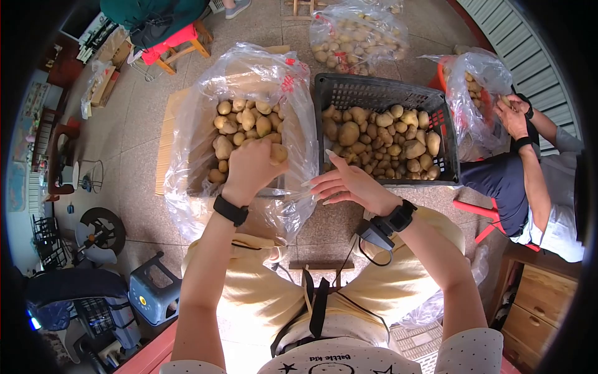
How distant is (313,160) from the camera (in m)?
0.475

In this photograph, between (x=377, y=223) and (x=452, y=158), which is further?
(x=452, y=158)

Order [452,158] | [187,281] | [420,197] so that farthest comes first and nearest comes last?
[420,197] > [452,158] > [187,281]

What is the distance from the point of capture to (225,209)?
27.6 centimetres

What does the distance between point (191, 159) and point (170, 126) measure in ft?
0.548

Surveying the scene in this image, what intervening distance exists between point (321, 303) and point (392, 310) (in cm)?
18.3

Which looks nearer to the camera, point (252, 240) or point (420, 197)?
point (252, 240)

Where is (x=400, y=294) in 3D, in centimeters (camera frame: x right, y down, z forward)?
(22.5, 21.2, 33.8)

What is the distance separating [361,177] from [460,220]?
2.879 ft

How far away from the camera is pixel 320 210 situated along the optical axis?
781 mm

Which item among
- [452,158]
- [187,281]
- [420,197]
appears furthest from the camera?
[420,197]

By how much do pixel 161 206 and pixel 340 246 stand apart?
914 mm

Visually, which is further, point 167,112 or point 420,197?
point 420,197

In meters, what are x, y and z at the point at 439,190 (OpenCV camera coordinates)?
(0.680, -0.033, 0.736)

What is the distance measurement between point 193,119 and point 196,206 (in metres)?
0.267

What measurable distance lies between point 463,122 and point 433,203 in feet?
1.353

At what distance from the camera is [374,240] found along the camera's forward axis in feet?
0.961

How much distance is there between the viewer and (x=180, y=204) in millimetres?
526

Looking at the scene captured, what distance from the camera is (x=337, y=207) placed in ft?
2.557

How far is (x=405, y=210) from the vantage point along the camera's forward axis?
256 millimetres

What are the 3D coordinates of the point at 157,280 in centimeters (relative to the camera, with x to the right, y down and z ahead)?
(-82.0, 48.9, 82.2)

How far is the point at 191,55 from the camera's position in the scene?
2.654 ft

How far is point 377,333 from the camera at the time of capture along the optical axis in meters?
0.355
